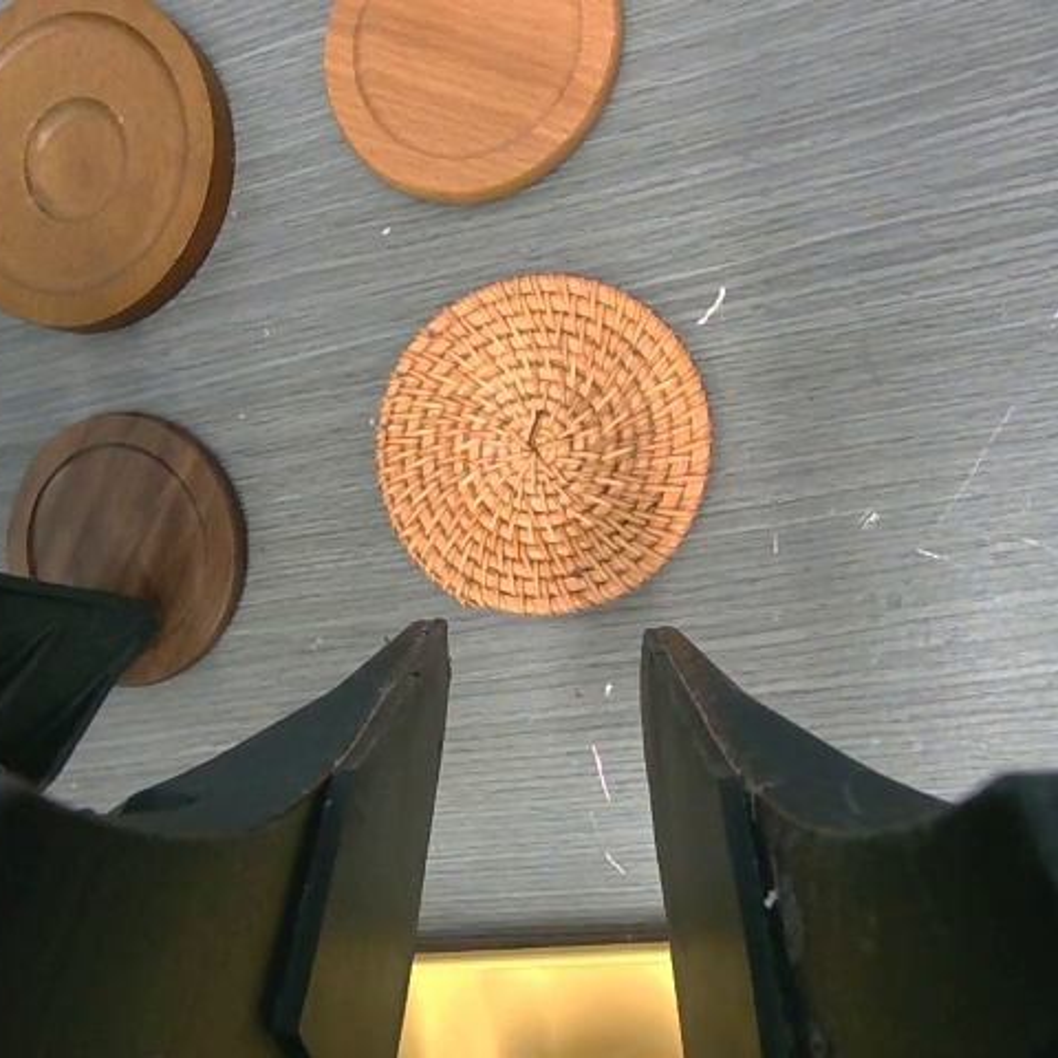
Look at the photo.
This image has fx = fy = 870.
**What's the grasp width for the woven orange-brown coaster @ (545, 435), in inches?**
approximately 3.9in

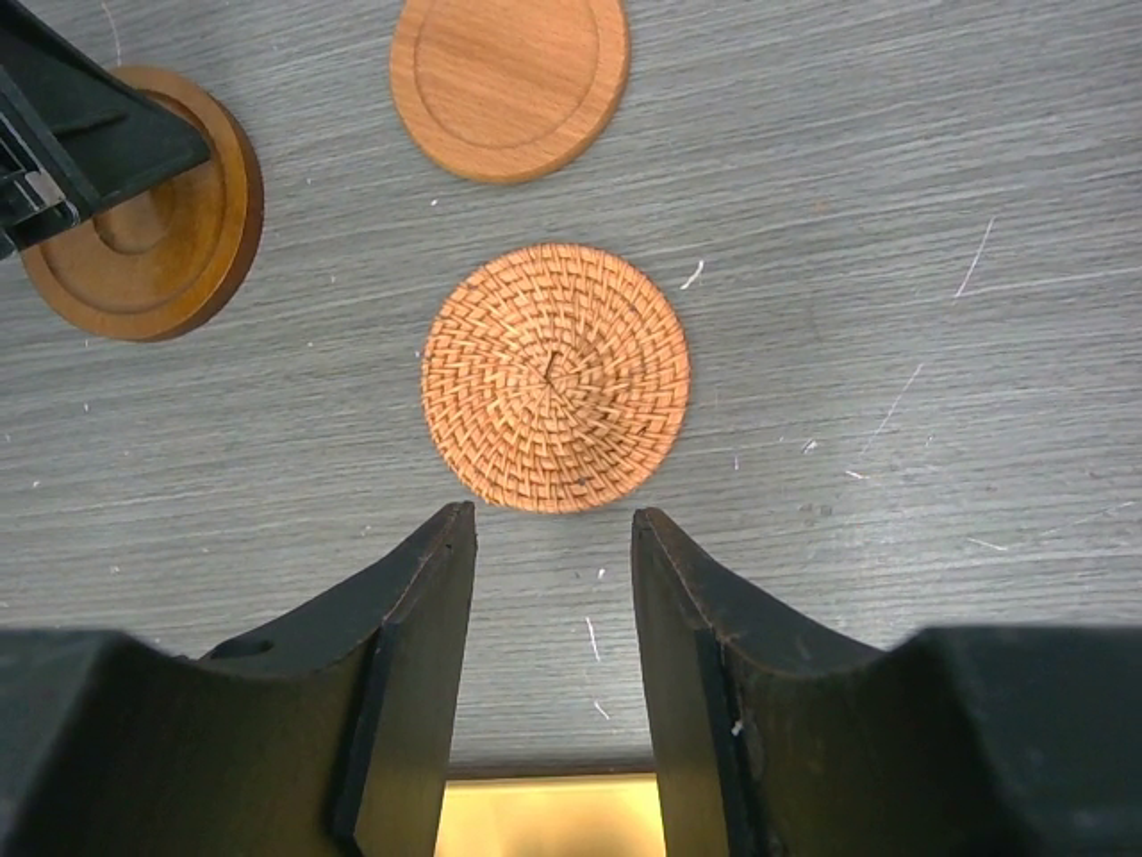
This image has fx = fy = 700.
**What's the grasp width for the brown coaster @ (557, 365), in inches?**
approximately 3.8in

